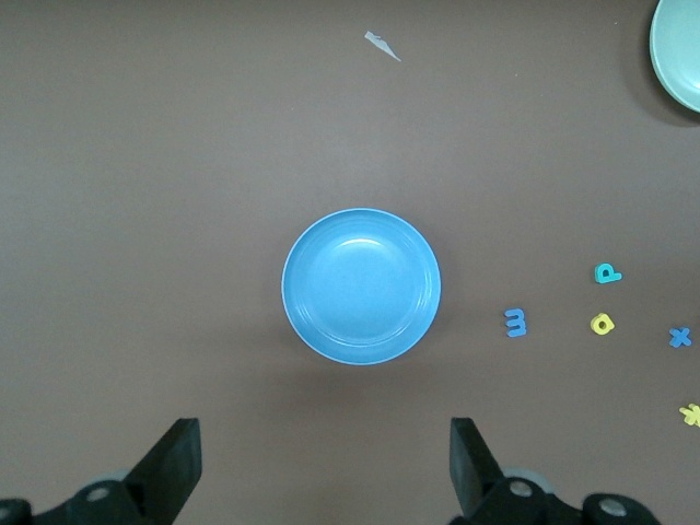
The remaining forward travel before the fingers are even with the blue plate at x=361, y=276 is 39 centimetres.
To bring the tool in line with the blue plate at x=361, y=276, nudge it right.
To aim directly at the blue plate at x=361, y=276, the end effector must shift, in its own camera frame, up.
